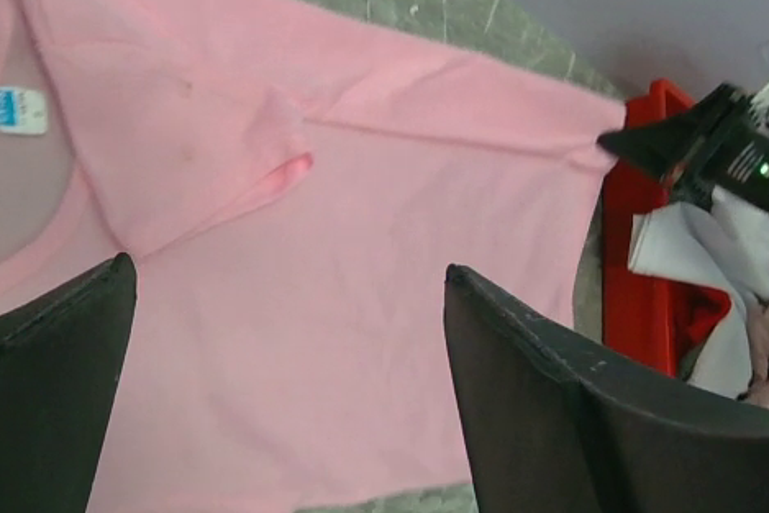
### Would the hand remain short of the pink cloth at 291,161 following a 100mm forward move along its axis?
yes

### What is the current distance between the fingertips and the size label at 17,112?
251mm

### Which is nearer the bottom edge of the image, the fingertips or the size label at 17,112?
the fingertips

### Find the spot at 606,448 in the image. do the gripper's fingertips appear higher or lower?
higher

